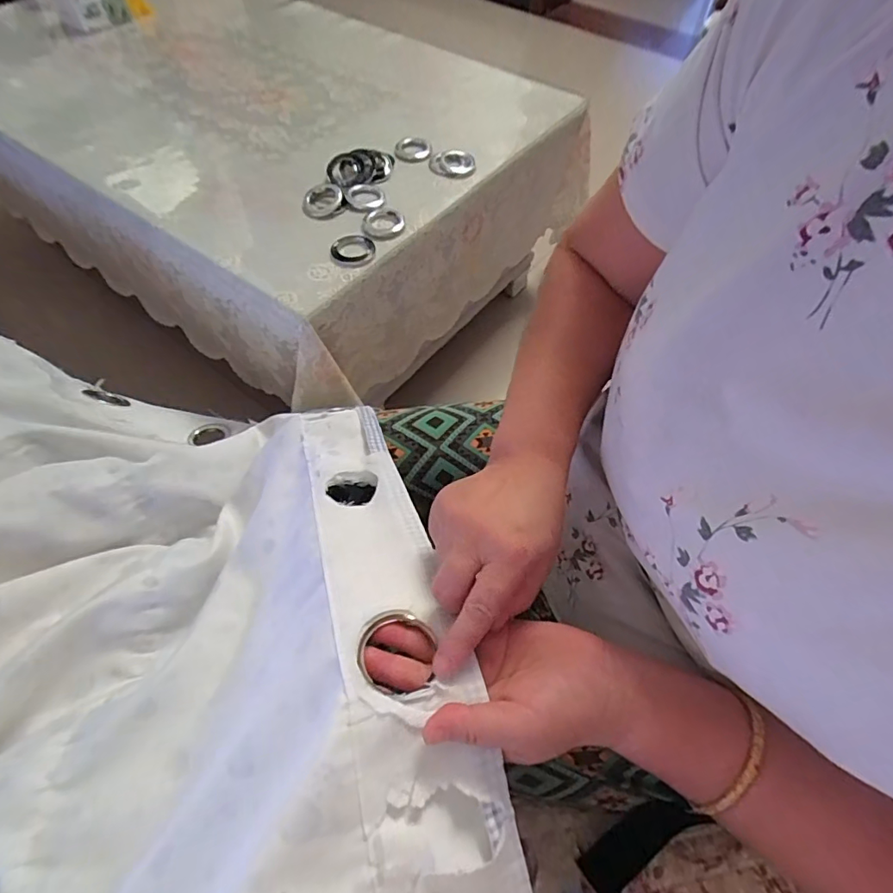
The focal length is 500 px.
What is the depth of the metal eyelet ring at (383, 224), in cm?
75.0
